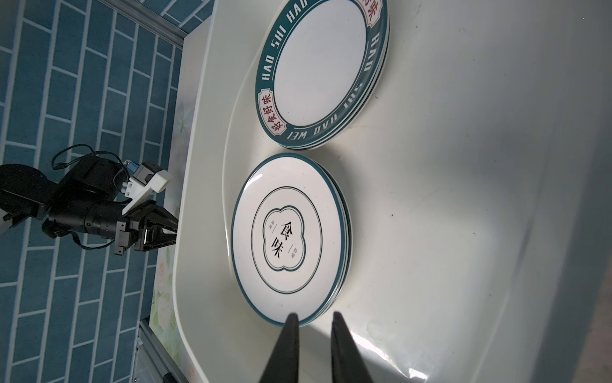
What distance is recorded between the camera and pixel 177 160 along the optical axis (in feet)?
1.746

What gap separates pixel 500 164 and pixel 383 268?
118 mm

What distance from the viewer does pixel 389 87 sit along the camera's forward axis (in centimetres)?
21.0

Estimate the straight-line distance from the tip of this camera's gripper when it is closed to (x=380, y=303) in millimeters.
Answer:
130

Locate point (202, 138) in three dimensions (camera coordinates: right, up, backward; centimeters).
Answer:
(-13.9, 7.3, -27.4)

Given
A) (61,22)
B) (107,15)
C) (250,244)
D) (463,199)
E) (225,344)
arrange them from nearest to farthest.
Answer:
(463,199) < (225,344) < (250,244) < (61,22) < (107,15)

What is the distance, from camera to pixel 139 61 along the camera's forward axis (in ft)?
1.769

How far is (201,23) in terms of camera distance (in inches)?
21.47

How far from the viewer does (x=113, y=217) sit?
350mm

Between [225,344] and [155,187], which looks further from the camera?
[155,187]

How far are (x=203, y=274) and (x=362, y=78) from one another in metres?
0.291

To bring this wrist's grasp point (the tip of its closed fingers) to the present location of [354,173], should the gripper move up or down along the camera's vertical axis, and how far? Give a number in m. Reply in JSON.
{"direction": "up", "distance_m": 0.076}

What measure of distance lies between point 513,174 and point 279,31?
293 millimetres

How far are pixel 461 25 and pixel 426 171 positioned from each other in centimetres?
11.4

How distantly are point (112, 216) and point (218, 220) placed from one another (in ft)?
0.655

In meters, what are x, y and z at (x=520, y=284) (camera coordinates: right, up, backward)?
(0.142, -0.053, -0.144)

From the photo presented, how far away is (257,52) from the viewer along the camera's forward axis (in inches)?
11.74

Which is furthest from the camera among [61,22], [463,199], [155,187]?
[61,22]

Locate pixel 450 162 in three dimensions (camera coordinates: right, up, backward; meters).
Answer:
(0.113, 0.028, -0.174)

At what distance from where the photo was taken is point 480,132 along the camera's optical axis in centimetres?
16.4

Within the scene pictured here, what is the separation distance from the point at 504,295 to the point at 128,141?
28.93 inches

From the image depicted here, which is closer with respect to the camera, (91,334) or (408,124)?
(408,124)

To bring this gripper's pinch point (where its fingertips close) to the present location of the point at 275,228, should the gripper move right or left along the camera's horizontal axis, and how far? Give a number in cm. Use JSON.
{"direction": "left", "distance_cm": 4.3}

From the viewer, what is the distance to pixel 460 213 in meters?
0.167

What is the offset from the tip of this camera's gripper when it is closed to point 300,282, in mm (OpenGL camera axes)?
(-11, -35, -144)

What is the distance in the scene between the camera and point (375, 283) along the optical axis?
0.668 ft

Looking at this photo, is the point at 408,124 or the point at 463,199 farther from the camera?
the point at 408,124
